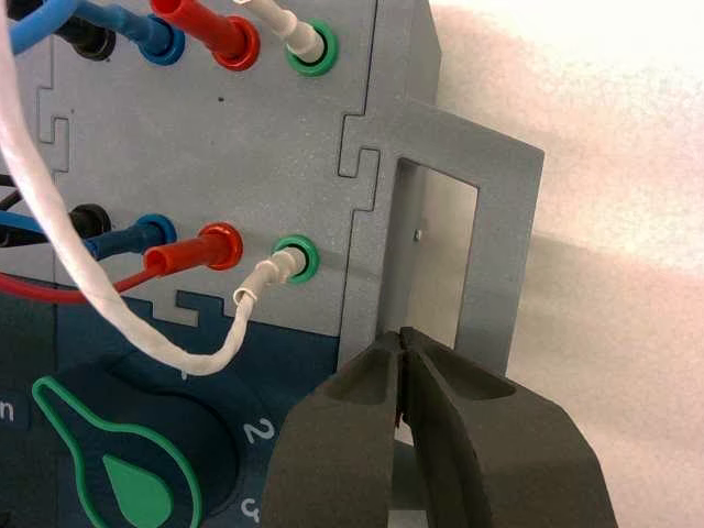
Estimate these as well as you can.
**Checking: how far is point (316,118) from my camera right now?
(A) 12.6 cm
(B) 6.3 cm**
(A)

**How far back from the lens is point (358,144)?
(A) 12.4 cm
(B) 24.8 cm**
(A)

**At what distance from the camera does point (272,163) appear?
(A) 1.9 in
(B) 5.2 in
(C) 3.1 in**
(B)

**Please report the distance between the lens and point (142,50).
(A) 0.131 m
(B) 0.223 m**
(A)

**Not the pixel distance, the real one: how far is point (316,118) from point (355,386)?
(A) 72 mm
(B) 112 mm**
(A)

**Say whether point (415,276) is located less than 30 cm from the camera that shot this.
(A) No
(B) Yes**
(B)

